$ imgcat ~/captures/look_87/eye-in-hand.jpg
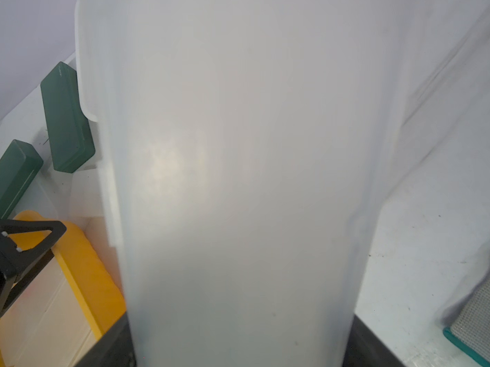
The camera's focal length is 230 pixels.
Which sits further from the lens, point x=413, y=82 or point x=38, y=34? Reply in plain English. My answer is point x=38, y=34.
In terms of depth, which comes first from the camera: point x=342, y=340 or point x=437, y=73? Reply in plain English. Point x=342, y=340 is closer.
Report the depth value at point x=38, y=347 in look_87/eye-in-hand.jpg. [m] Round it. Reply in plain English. I'd estimate 0.31 meters.
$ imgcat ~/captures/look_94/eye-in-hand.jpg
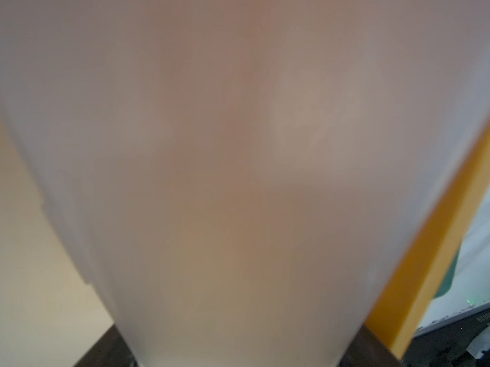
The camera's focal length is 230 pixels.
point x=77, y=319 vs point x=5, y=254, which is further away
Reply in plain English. Point x=77, y=319.
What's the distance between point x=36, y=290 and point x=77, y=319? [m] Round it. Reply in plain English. Best guess: 0.03 meters.
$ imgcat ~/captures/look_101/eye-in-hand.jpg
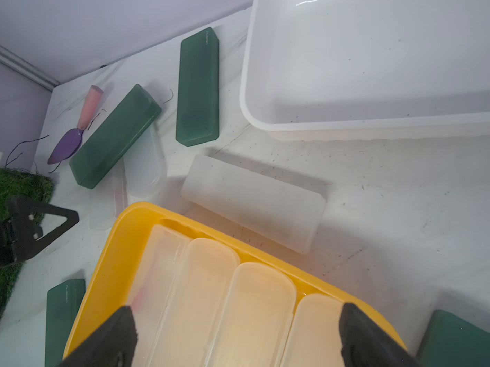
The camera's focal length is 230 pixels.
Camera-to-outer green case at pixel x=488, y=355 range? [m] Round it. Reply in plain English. The outer green case at pixel x=488, y=355 sits about 0.19 meters away.
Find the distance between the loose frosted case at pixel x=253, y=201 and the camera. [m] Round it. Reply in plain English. Somewhere near 0.30 meters.
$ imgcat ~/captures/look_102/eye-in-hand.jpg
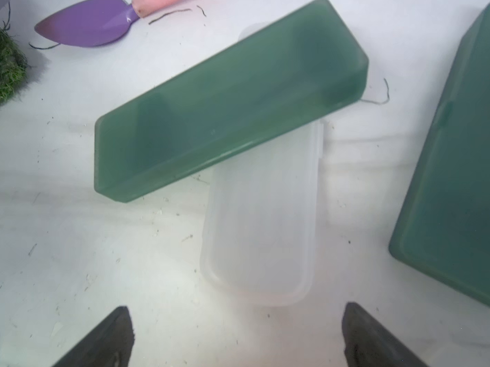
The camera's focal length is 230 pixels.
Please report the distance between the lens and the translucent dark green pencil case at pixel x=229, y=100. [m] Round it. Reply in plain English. That's 0.16 meters.
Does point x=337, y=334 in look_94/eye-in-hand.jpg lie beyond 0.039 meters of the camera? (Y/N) Y
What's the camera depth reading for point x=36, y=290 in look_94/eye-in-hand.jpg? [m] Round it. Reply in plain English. Depth: 0.12 meters.
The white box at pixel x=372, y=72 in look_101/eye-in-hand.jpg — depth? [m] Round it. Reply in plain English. Estimated at 0.30 meters.
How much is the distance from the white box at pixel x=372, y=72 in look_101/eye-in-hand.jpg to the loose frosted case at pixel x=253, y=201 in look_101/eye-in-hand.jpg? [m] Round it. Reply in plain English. Estimated: 0.21 meters.
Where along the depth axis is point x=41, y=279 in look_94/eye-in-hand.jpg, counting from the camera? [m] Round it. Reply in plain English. Somewhere near 0.12 meters.
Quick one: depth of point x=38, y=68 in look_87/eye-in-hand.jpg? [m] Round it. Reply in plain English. It's roughly 0.49 meters from the lens.
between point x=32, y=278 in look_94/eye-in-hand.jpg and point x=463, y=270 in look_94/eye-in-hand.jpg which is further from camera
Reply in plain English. That would be point x=463, y=270 in look_94/eye-in-hand.jpg.
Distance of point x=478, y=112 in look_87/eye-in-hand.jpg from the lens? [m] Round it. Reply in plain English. 0.21 meters from the camera.
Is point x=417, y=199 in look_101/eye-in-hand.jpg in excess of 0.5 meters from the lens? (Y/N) N
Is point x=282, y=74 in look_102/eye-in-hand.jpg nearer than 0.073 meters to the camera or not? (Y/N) N
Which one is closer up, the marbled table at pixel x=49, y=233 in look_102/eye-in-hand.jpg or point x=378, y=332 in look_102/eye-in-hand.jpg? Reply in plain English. I'd say point x=378, y=332 in look_102/eye-in-hand.jpg.
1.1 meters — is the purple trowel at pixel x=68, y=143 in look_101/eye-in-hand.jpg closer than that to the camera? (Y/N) Y
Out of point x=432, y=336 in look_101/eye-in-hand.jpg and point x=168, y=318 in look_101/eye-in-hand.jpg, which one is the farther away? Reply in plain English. Point x=168, y=318 in look_101/eye-in-hand.jpg is the farther one.
